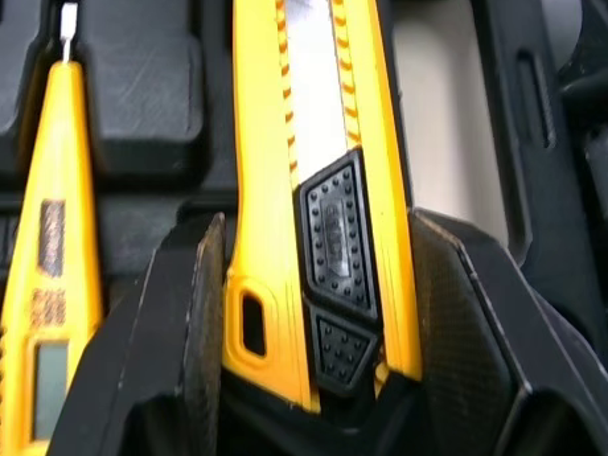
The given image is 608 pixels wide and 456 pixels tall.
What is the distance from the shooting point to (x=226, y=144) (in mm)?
110

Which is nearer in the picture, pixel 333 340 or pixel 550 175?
pixel 333 340

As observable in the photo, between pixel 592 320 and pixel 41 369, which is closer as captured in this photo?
pixel 41 369

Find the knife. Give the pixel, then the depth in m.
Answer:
(315, 155), 0.098 m

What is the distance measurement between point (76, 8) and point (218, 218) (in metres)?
0.054

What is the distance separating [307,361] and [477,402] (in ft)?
0.099

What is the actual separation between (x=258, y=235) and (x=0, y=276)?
0.050 metres

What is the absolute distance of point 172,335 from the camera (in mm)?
63

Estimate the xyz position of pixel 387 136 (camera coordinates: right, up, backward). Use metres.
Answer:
(0.016, 0.018, -0.102)

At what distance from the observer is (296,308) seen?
8.9cm

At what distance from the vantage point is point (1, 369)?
86 mm

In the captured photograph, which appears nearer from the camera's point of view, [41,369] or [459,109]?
[41,369]

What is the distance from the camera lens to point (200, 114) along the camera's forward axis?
10.4 centimetres

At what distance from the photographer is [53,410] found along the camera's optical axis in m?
0.084

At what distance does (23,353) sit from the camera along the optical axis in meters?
0.086

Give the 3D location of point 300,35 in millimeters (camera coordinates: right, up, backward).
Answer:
(-1, 40, -107)

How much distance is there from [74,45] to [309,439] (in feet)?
0.291

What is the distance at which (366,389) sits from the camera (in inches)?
3.46
